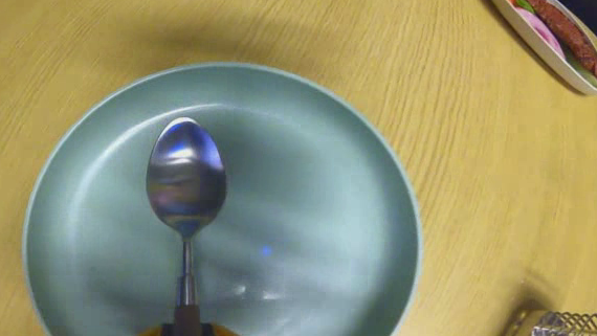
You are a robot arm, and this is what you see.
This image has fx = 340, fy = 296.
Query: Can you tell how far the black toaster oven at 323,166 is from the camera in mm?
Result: black toaster oven not visible
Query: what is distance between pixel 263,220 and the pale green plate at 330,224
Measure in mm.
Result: 35
